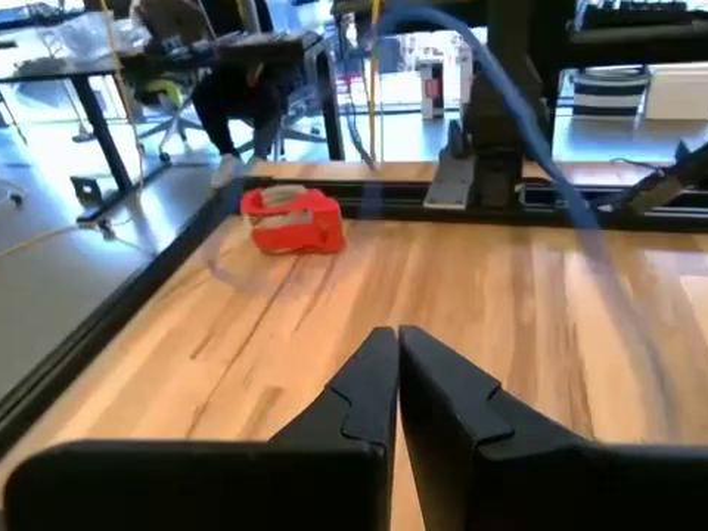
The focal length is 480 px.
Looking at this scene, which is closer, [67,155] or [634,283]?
[634,283]

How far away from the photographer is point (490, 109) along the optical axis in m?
0.514

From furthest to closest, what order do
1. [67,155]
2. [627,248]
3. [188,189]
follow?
[67,155] > [188,189] > [627,248]

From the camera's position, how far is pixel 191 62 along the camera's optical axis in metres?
2.106

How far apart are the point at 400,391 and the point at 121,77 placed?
2653 millimetres

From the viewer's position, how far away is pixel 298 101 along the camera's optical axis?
9.394 feet

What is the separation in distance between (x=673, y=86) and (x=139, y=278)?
316.4 centimetres

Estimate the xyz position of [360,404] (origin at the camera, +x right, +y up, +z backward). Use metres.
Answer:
(0.001, -0.020, -0.067)

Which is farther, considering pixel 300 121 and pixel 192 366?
pixel 300 121

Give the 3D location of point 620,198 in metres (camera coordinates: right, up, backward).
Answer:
(0.302, 0.076, -0.547)

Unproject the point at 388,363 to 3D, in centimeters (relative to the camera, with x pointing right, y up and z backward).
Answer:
(0.6, -1.7, -8.3)

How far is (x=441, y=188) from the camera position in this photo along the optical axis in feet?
2.061

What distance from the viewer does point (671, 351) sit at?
39.1 cm

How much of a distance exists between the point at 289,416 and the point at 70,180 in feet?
12.324

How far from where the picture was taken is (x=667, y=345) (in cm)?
39.6

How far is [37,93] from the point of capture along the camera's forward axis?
13.377 ft

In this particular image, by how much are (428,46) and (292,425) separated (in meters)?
3.723

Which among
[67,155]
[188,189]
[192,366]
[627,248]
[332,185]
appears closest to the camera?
[192,366]

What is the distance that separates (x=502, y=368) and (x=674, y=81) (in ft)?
10.079

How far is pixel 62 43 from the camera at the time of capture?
245.1 cm

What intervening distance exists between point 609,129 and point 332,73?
5.564 feet

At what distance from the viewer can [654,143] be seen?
8.573 feet

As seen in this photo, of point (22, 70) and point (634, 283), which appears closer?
point (634, 283)
